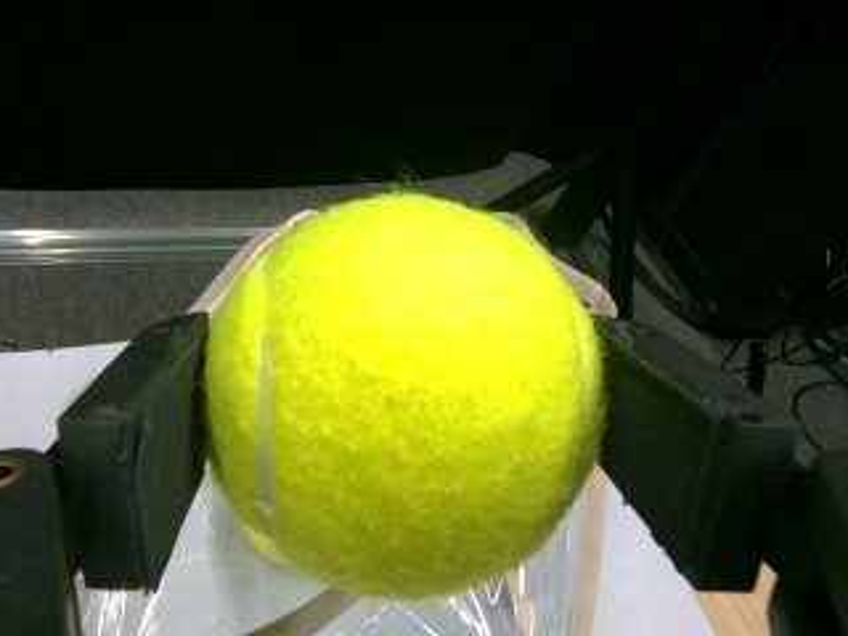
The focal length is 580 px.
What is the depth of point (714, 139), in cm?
125.1
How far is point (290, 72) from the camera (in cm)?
113.5
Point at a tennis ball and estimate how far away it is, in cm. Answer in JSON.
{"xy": [406, 374], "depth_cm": 7.2}
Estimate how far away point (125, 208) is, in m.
1.336
